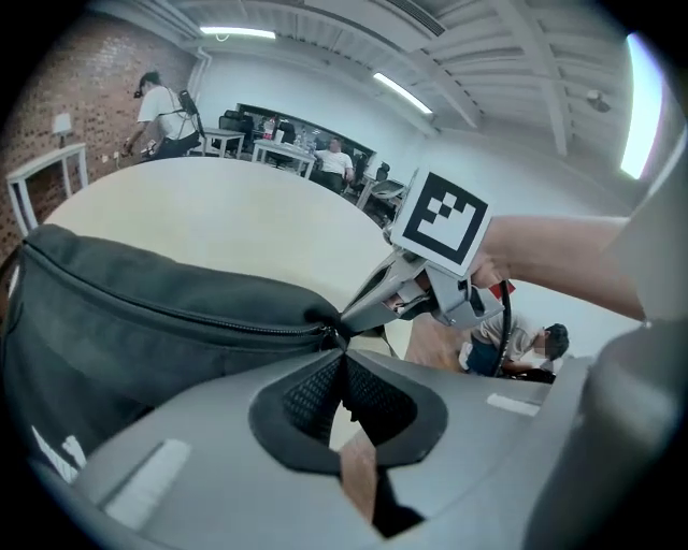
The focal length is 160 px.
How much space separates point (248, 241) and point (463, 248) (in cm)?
34.0

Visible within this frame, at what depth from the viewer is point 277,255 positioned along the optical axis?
11.76 inches

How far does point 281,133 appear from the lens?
5.321 feet

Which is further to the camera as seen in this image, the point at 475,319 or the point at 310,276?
the point at 310,276

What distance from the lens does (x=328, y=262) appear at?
1.117ft

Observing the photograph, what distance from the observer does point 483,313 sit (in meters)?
0.16

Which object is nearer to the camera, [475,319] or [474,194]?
[474,194]

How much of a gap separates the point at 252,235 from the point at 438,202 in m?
0.33

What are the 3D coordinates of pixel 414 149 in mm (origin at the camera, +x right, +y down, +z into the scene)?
(1831, -3178, 3410)

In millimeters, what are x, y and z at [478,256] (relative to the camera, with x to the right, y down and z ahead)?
(126, -15, 126)

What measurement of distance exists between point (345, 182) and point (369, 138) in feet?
6.88

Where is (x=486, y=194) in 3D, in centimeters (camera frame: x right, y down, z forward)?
(11.4, -6.2, 9.8)

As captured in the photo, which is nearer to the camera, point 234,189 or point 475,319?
point 475,319

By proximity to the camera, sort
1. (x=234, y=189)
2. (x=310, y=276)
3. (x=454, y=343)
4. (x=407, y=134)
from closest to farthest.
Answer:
(x=310, y=276)
(x=234, y=189)
(x=454, y=343)
(x=407, y=134)

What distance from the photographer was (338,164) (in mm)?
2345

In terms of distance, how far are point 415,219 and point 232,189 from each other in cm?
53.1

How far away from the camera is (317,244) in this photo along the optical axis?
1.222 ft

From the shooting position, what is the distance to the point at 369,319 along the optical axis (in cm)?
19.4

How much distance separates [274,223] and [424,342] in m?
1.63

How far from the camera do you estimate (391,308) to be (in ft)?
0.57

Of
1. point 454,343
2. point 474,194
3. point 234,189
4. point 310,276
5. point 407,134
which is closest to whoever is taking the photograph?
point 474,194

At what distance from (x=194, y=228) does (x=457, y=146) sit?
4207 millimetres

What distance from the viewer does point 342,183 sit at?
8.156 feet
